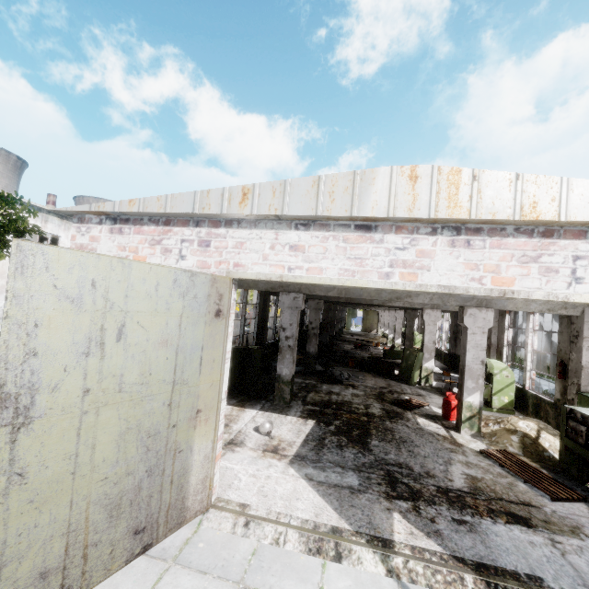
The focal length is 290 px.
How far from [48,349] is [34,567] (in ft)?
7.15

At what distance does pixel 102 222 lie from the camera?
18.7 feet

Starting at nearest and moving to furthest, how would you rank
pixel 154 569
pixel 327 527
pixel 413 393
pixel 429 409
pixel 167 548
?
pixel 154 569 → pixel 167 548 → pixel 327 527 → pixel 429 409 → pixel 413 393

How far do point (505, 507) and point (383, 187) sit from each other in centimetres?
642

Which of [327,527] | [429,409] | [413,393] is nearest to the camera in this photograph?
[327,527]

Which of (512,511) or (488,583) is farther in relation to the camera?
(512,511)

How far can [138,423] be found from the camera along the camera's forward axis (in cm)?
376

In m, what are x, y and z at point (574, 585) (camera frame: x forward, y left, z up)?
(4.04, -3.85, -4.00)

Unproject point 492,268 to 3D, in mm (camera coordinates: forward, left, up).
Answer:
(4219, -2841, 376)

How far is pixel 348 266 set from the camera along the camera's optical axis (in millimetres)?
4656

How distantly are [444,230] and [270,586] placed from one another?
5355 millimetres

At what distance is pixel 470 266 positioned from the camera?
428cm

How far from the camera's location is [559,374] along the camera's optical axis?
9.50 metres

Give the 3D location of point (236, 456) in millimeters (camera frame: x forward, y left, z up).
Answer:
(6598, 1289, -3639)

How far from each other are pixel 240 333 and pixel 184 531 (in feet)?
32.6

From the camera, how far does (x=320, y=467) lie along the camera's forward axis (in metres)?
6.49

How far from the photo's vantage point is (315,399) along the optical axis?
11.2 m

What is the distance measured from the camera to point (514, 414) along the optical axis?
11.5m

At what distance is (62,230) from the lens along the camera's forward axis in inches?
1057

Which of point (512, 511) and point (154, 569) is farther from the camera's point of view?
point (512, 511)

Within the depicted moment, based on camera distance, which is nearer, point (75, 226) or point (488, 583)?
point (488, 583)

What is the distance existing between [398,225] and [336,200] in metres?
1.04

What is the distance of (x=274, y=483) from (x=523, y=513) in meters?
4.69
